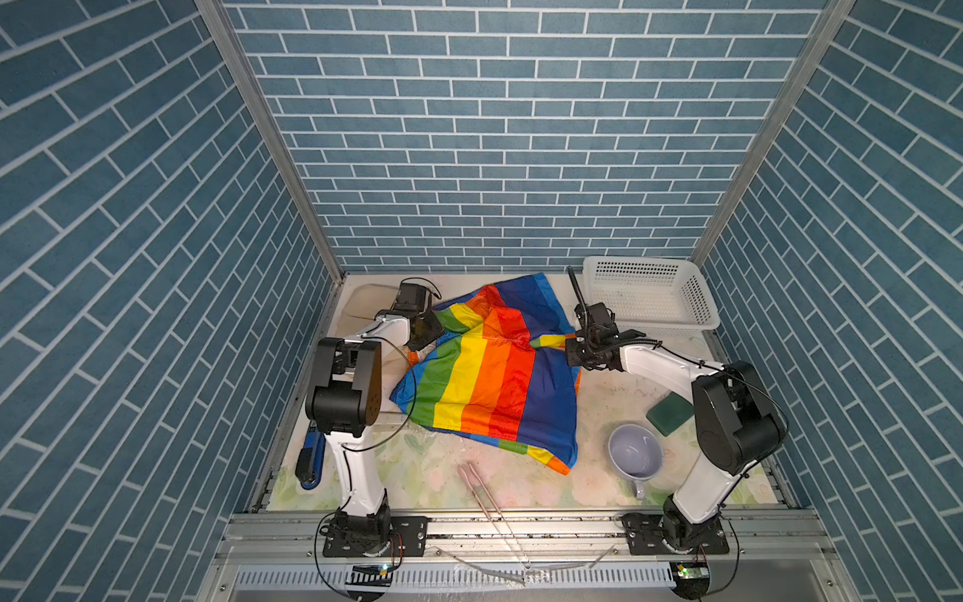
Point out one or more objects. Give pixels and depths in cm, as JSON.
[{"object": "lavender mug", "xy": [635, 451], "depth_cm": 86.1}, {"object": "white plastic basket", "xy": [659, 295], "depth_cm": 119.4}, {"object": "blue stapler", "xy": [309, 461], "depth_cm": 80.0}]
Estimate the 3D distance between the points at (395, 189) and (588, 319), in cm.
65.2
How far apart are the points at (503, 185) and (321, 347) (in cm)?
67.5
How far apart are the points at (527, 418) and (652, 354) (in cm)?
37.1
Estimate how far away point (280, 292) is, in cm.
95.8
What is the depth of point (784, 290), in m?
0.869
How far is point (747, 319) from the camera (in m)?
1.003
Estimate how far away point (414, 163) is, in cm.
97.9
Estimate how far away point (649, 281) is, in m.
1.178
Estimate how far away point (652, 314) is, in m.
1.136
